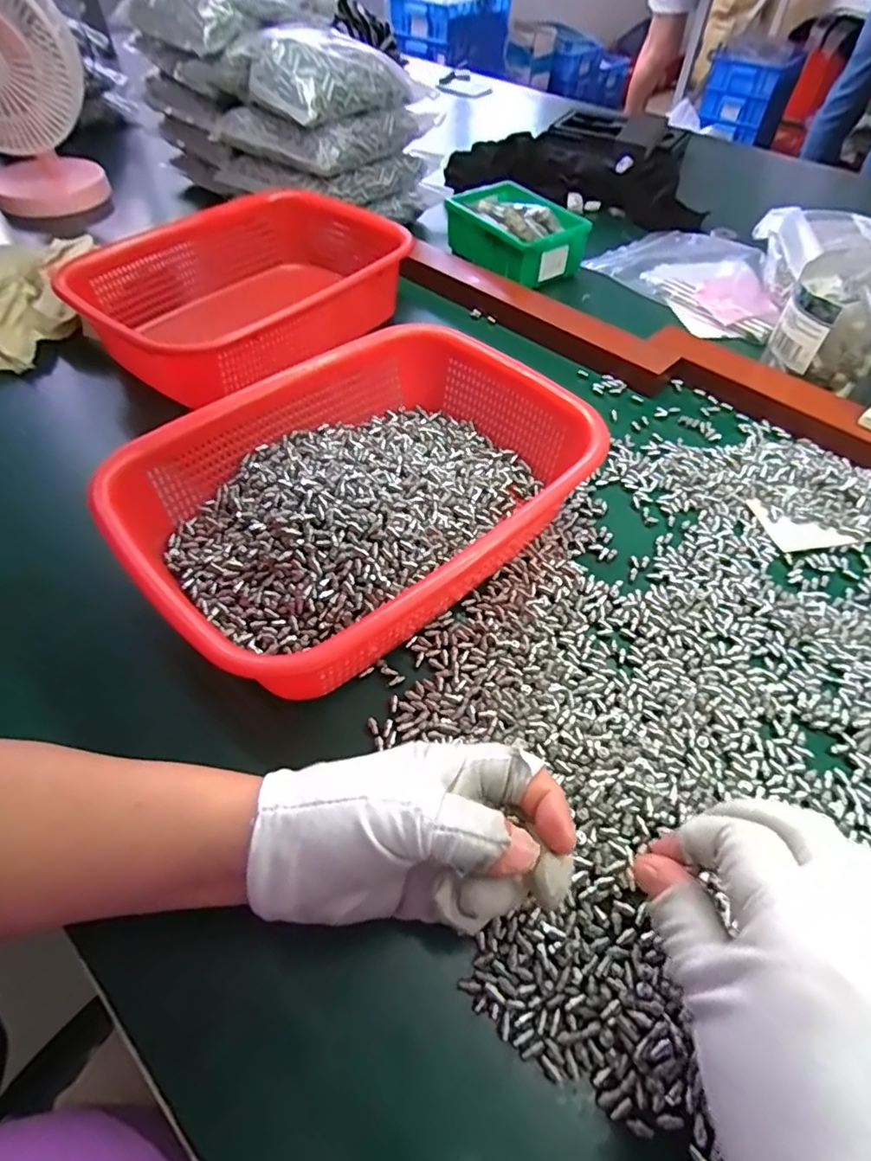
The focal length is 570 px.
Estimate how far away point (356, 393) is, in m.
0.342
